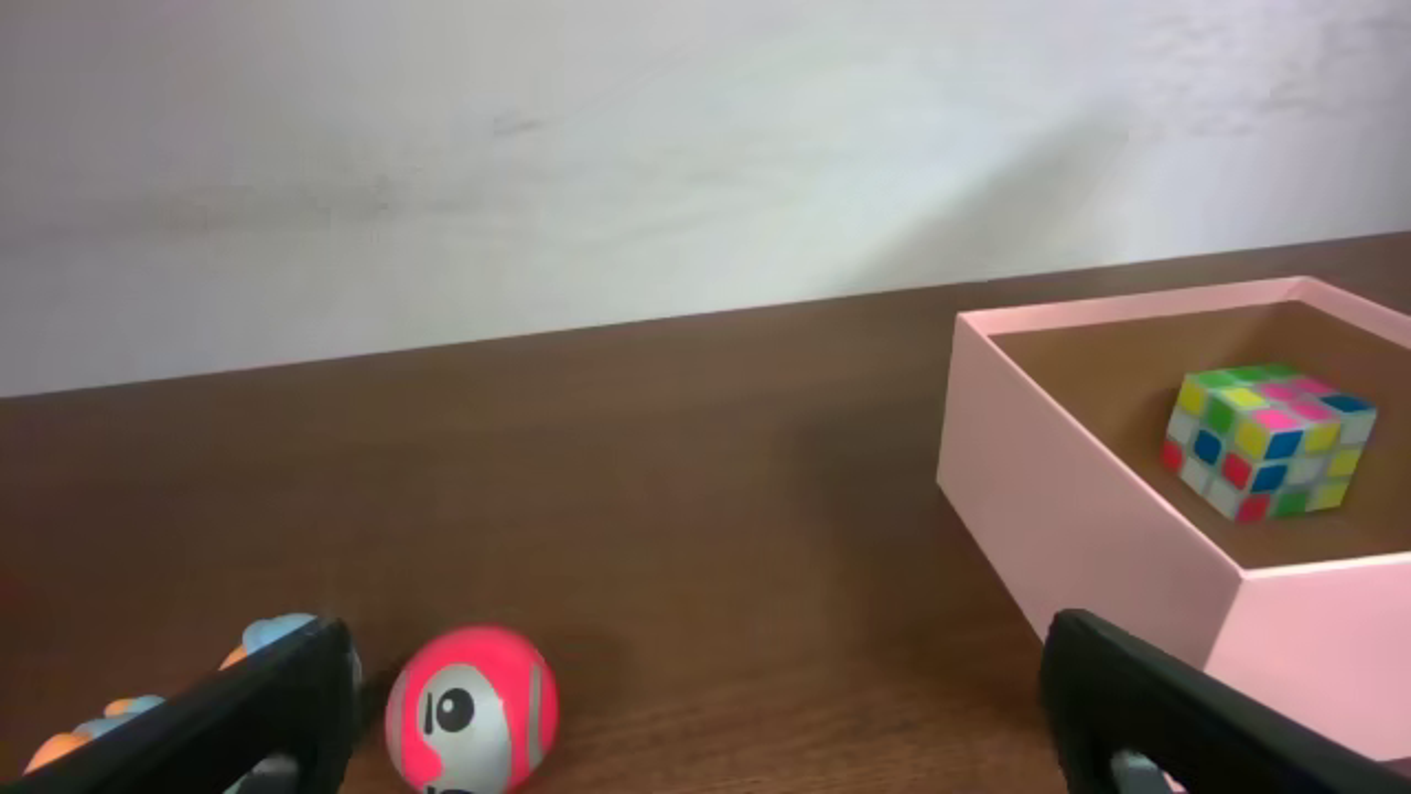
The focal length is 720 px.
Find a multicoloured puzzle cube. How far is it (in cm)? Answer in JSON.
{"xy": [1266, 431], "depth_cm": 31.8}
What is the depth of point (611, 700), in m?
0.290
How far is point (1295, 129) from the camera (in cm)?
64.2
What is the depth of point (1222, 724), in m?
0.064
